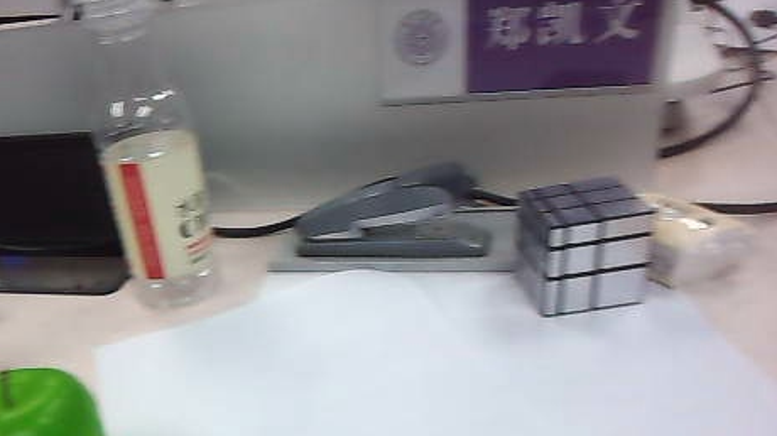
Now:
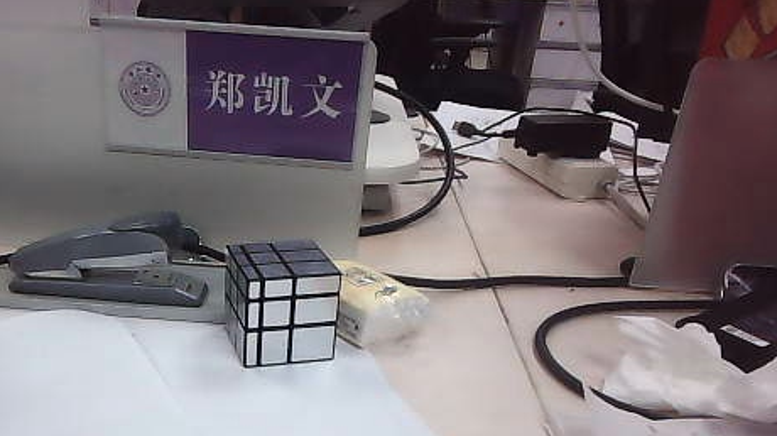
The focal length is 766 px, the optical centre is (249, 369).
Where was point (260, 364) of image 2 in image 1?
[561, 312]
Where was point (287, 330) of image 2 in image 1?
[592, 275]
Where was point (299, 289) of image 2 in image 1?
[606, 233]
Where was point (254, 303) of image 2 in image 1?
[556, 251]
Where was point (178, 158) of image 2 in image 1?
[456, 104]
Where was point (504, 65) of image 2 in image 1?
out of view
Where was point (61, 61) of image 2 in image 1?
[336, 24]
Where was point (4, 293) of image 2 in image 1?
[292, 257]
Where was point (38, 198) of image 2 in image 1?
[313, 161]
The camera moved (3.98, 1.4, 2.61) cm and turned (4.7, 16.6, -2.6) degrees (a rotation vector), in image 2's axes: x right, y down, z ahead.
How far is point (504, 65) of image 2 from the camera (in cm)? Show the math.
In image 1: out of view, so can't triangulate
Estimated depth ≈ 375.4 cm
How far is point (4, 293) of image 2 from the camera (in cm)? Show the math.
In image 1: (292, 257)
Lens distortion: small
Corrected for the turn = (292, 257) rotated by (-4.7, -16.6, 2.6) degrees = (71, 316)
Shift in x = 71 − 4 = 67 px
Pixels from centre = 71 − 249 = -178 px
Depth = (focal length × move right − pixels from centre × move ahead) / shift = (766 × 3.98 − (-178) × 2.61) / 67 = (3048.68 − (-464.58)) / 67 = 3513.26 / 67 = 52.4 cm
